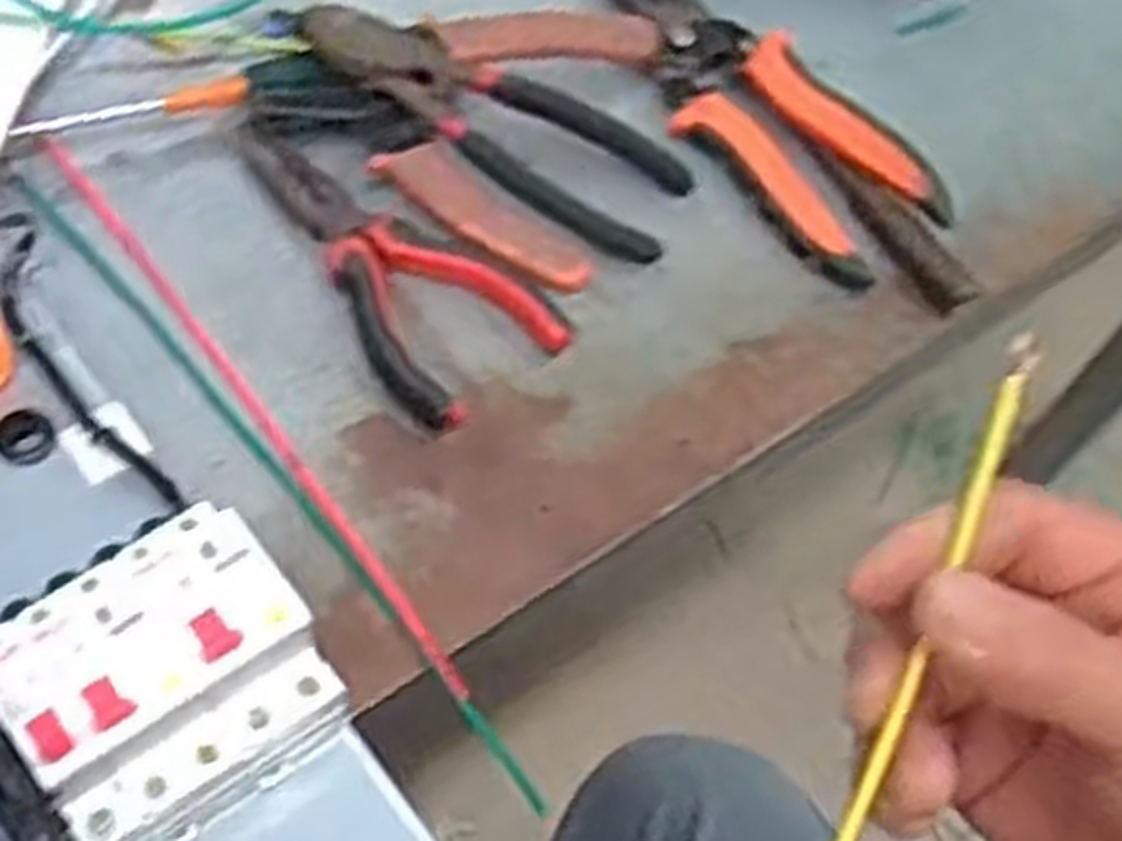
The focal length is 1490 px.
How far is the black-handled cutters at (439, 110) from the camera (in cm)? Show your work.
Edge pixels: (293, 16), (680, 198)
True size ≈ 16.4 cm
Apparent size = √((680 - 293)² + (198 - 16)²) = 428 px
Distance = focal length · true size / apparent size = 1490 · 16.4 / 428 = 57.1 cm
